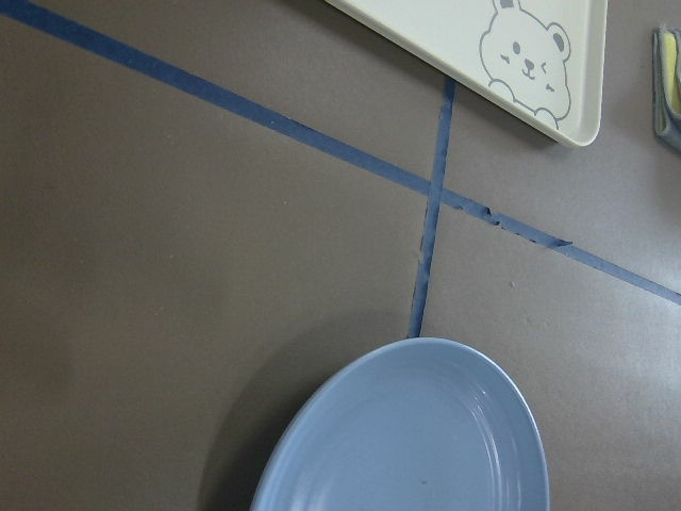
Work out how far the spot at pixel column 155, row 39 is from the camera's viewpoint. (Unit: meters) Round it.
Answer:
0.23 m.
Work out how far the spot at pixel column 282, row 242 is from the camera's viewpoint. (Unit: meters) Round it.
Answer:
0.25 m.
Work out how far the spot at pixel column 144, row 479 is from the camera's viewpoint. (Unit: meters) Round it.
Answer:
0.21 m.
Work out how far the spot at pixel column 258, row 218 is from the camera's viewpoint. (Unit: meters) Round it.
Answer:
0.25 m.
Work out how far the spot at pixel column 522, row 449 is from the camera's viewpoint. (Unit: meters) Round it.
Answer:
0.31 m.
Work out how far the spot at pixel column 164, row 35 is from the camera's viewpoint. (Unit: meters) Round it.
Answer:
0.23 m.
